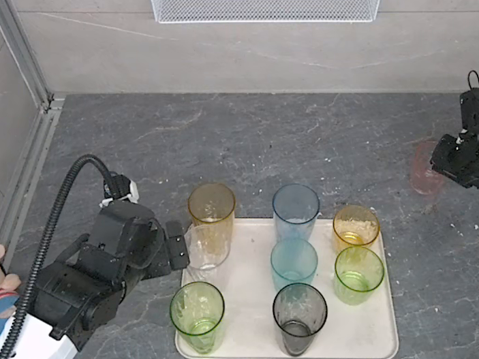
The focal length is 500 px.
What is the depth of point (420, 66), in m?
1.210
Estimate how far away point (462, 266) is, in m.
0.950
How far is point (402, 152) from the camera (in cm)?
112.8
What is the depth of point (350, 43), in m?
1.157
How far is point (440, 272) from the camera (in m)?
0.939
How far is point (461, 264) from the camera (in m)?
0.951
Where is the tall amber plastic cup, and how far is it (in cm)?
(211, 222), 85.2 cm
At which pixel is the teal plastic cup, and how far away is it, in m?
(292, 259), 0.917 m
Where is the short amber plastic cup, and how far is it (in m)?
(354, 227), 0.971 m
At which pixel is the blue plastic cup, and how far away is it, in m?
(296, 205), 0.905 m
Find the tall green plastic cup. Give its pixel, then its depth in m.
(197, 317), 0.851 m
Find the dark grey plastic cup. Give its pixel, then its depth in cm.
(300, 311), 71.9 cm
